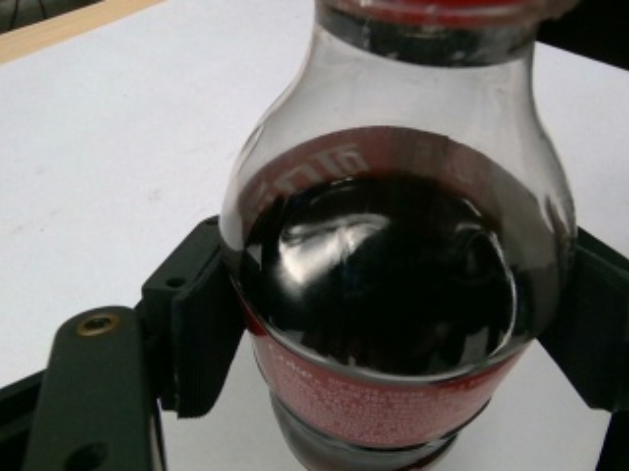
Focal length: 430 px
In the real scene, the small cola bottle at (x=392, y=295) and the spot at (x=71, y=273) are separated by 22.9 centimetres, point to point.
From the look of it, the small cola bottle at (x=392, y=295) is 6.4 centimetres from the camera.
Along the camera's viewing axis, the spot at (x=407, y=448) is 9.0 centimetres out.
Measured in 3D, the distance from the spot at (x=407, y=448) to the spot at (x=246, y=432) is 11.9 centimetres.
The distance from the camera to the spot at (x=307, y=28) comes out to 42.7 centimetres.
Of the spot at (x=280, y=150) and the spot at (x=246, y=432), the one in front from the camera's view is the spot at (x=280, y=150).
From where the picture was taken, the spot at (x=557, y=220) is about 6.8 centimetres away.
